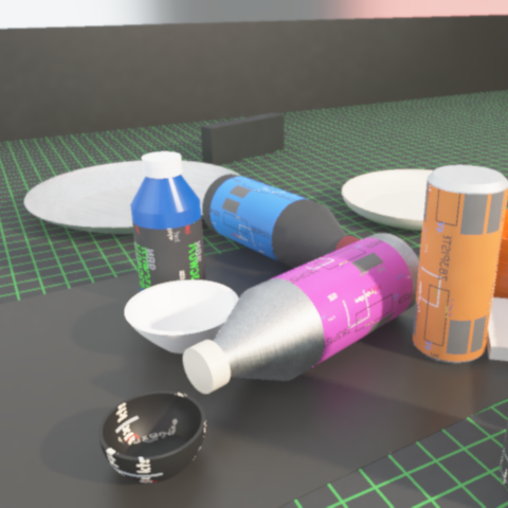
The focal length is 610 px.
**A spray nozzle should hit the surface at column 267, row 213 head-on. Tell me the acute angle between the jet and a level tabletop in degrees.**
41°

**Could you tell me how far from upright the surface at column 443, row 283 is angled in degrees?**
0°

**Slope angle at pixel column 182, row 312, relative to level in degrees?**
48°

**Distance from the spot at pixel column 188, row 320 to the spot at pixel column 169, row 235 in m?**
0.07 m

